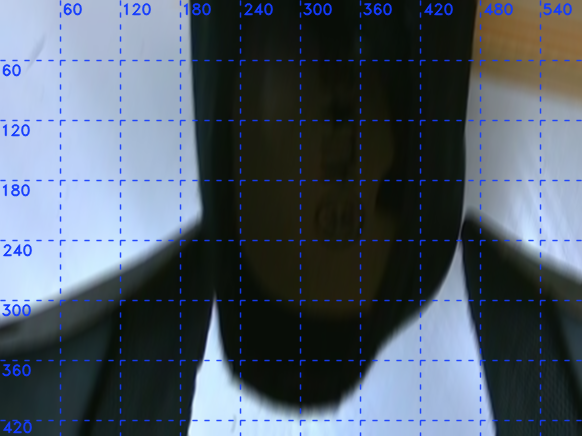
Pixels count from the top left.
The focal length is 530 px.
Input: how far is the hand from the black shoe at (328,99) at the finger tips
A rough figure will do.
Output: 38 mm.
